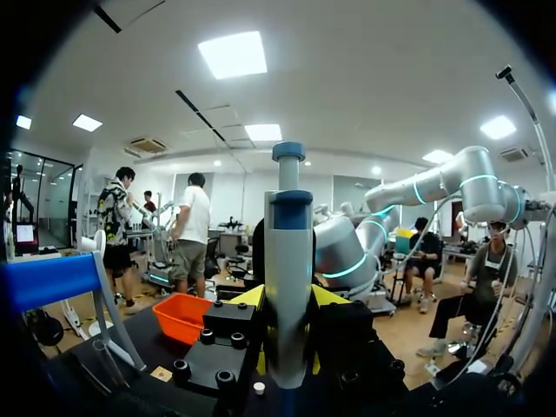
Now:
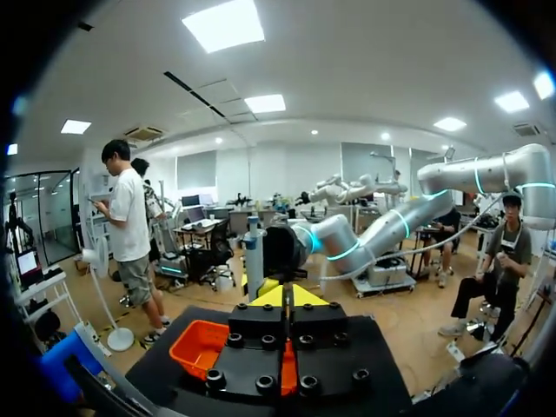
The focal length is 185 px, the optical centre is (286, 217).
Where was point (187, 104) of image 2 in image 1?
[192, 124]
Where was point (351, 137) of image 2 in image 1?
[343, 170]
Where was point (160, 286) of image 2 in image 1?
[146, 292]
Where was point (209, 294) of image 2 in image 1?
hidden
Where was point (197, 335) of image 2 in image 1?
[178, 306]
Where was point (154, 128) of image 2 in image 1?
[158, 141]
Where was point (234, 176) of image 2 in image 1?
[229, 200]
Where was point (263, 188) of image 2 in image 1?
[255, 214]
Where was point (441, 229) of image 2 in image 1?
[423, 257]
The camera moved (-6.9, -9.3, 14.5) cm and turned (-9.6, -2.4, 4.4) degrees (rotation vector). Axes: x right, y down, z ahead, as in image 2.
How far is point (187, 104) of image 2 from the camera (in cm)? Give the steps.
Same point in image 1: (192, 124)
Lens distortion: too large to triangulate
Depth ~ 216.7 cm
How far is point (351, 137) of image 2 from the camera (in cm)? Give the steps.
Same point in image 1: (343, 170)
Lens distortion: too large to triangulate
Depth ~ 430.3 cm
